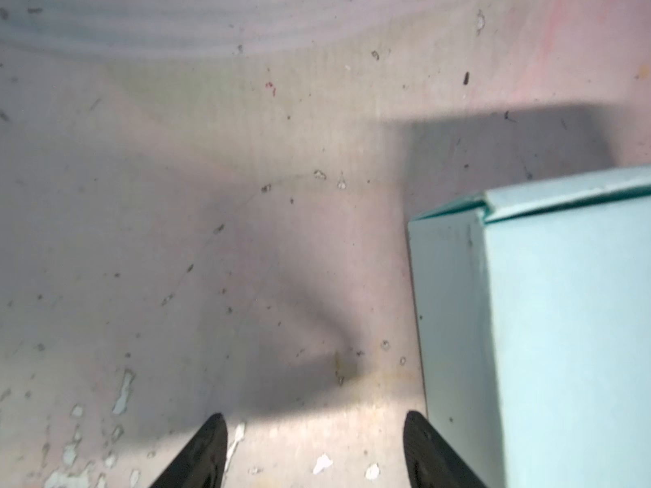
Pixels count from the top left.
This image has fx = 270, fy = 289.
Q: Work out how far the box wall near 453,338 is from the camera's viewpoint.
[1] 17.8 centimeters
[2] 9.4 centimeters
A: 2
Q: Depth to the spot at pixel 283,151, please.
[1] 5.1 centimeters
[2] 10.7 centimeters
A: 2
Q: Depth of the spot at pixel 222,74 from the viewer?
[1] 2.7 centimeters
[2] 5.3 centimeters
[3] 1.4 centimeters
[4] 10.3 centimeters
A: 4
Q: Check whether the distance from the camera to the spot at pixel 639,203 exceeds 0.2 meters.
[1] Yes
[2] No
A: 2
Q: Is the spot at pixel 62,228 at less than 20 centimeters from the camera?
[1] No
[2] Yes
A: 2
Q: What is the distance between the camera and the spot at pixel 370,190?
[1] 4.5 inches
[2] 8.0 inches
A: 1
